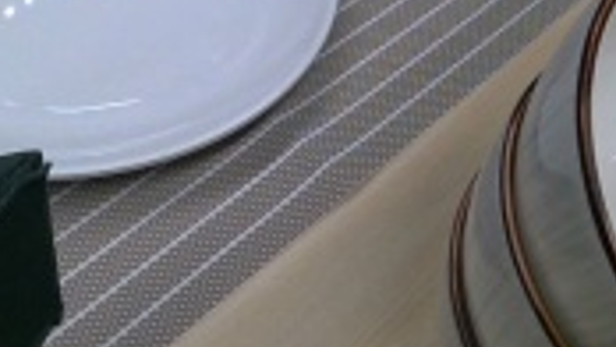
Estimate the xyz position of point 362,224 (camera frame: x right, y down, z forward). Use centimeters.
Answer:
(1.9, 1.7, 26.1)

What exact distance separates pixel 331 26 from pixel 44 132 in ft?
0.35

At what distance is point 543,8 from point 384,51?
0.08 metres

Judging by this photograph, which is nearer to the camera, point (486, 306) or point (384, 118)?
point (486, 306)

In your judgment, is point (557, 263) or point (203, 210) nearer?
point (557, 263)

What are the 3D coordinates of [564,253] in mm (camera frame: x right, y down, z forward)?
(46, 14, 135)

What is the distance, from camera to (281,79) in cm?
27.1

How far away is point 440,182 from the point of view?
10.79 inches

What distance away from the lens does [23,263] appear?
8.3 cm

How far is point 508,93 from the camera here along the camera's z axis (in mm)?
300

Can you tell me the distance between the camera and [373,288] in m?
0.25

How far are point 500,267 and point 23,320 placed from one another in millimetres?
102

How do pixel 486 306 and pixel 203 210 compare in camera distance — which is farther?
pixel 203 210

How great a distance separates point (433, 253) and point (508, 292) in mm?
103

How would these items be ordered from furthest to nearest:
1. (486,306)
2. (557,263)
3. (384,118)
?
(384,118), (486,306), (557,263)

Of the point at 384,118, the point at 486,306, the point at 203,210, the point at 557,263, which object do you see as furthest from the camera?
the point at 384,118

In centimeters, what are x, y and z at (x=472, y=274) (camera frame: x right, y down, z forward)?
(3.7, 2.3, 17.3)

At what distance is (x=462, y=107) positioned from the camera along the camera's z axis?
0.964ft

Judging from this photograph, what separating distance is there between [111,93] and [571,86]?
0.610ft

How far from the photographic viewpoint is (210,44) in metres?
0.29

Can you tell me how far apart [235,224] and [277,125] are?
0.144ft

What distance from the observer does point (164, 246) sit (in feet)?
0.82

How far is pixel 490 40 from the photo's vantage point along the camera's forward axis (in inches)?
12.41
